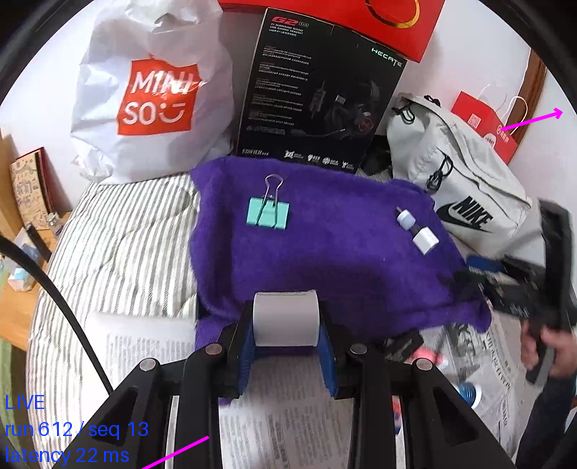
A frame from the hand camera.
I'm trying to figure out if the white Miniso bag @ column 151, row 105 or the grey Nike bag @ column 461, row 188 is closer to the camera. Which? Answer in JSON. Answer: {"estimate": "white Miniso bag"}
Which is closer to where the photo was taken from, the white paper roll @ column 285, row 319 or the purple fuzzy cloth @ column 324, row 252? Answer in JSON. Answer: {"estimate": "white paper roll"}
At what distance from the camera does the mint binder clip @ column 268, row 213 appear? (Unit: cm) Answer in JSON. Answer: {"estimate_cm": 22.7}
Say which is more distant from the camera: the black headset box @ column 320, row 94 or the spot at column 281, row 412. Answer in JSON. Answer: {"estimate": "black headset box @ column 320, row 94"}
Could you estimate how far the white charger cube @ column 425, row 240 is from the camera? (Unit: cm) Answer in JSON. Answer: {"estimate_cm": 26.1}
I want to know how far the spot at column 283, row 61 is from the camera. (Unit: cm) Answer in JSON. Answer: {"estimate_cm": 20.1}
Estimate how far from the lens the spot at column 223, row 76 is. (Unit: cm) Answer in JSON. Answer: {"estimate_cm": 17.9}
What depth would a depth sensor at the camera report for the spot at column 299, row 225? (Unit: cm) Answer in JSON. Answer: {"estimate_cm": 24.5}
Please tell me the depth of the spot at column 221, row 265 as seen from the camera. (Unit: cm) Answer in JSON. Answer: {"estimate_cm": 17.9}
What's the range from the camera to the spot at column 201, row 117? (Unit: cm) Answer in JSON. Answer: {"estimate_cm": 19.7}
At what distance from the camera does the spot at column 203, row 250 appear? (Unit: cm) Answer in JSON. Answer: {"estimate_cm": 16.0}
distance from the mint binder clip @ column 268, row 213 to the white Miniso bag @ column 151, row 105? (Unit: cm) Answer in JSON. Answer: {"estimate_cm": 17.1}
